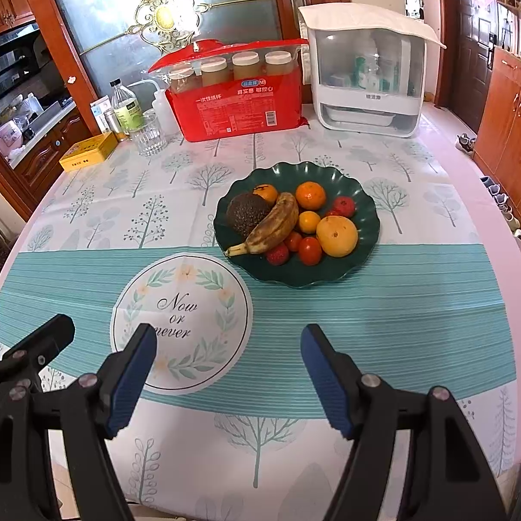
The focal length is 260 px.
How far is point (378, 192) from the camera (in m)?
0.386
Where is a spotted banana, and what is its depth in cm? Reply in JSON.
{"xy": [273, 226], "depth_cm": 30.2}
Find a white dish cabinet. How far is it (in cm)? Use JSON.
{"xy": [369, 71], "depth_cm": 37.7}
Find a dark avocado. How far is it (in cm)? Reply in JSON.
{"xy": [247, 212], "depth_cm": 34.1}
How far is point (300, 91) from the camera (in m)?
0.482
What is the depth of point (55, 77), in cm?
150.3
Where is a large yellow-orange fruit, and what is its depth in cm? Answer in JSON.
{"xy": [337, 230], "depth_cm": 29.8}
